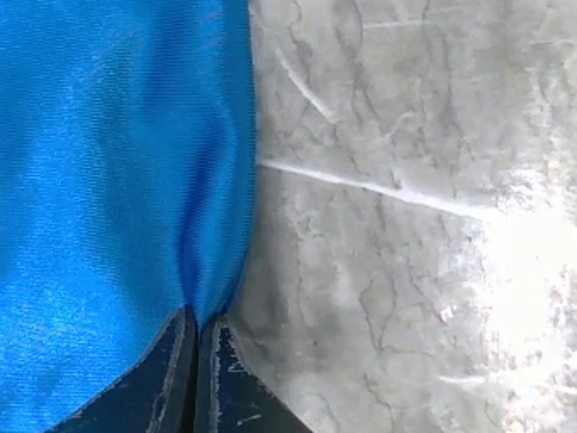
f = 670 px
Input: Compute the depth of pixel [323, 243] in camera coordinates.
Output: Around 14.9 centimeters
Input: How far is pixel [330, 123] from me, looking through this camera?
Output: Around 14.5 centimeters
Input: If I drew a straight line from pixel [330, 123] to pixel [384, 124], how long would it be?
Output: Around 1.1 centimeters
Input: Kindly provide the distance between pixel [323, 243] and pixel [289, 314].
Output: Around 1.8 centimeters
